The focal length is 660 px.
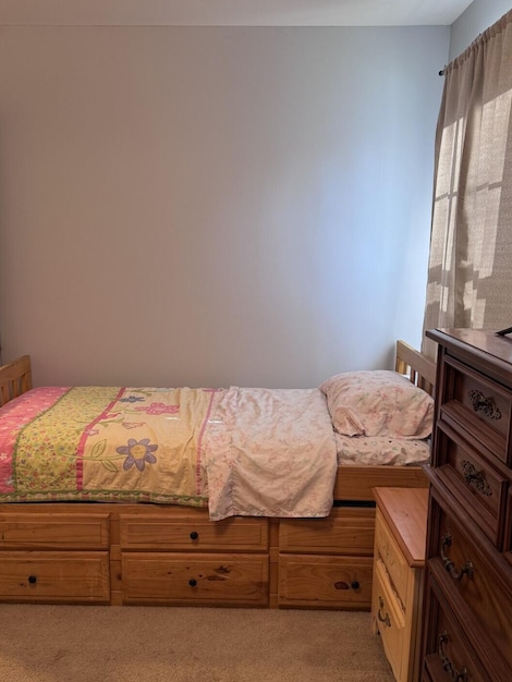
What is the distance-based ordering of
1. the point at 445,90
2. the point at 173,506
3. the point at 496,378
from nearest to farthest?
1. the point at 496,378
2. the point at 173,506
3. the point at 445,90

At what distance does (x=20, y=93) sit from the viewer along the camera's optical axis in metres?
3.45

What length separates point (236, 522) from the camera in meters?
2.51

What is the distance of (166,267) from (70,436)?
127 cm

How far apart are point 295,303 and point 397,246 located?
61 cm

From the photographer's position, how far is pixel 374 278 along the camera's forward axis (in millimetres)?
3567

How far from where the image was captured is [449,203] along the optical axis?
2.95 metres

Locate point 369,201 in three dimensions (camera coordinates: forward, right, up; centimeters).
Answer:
(353, 59, 73)

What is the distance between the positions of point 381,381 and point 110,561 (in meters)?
1.36

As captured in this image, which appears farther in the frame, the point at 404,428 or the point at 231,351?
the point at 231,351

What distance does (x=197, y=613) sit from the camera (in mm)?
2509

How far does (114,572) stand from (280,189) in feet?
6.84

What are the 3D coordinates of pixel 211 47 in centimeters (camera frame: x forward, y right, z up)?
(343, -22, 148)

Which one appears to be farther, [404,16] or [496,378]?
[404,16]

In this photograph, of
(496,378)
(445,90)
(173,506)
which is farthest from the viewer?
(445,90)

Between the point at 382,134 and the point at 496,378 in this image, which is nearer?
the point at 496,378

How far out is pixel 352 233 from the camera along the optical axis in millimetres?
3540

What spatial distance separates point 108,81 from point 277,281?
1340 millimetres

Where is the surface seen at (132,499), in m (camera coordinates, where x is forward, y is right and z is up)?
(2.52, -0.48, -0.62)

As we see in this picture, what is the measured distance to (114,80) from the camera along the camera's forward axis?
11.3ft

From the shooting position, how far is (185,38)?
342 centimetres

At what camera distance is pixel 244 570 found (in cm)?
253

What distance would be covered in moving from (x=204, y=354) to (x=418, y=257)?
4.12 ft
